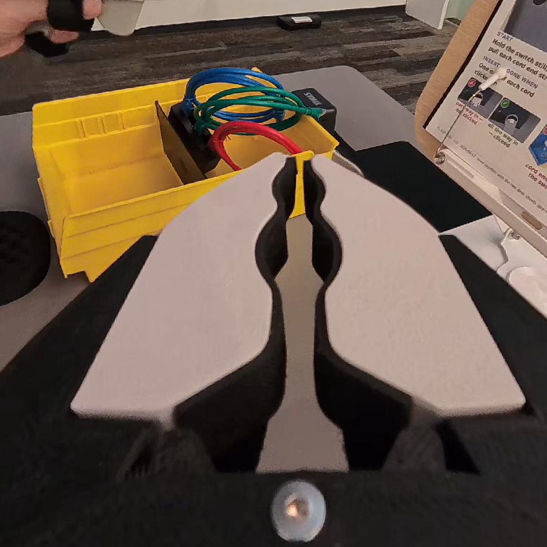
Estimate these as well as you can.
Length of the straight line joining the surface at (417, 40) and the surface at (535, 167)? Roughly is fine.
Close to 122 inches.

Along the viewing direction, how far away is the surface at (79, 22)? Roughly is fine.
11 inches.

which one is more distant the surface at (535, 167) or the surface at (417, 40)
Looks like the surface at (417, 40).

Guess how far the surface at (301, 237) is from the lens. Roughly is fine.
21 inches from the camera.

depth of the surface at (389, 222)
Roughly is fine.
Close to 4 inches.

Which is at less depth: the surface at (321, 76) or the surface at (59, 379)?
I'd say the surface at (59, 379).

